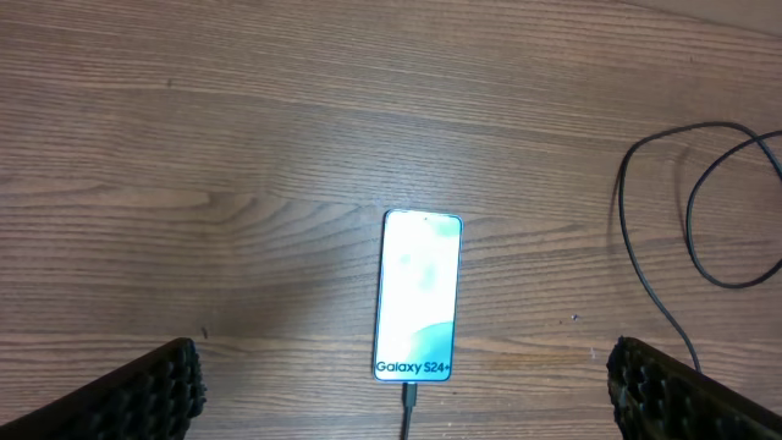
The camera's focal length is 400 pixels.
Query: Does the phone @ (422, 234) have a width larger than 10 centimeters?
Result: no
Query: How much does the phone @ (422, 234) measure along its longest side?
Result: approx. 15.7 centimeters
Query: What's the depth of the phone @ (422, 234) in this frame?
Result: approx. 37.4 centimeters
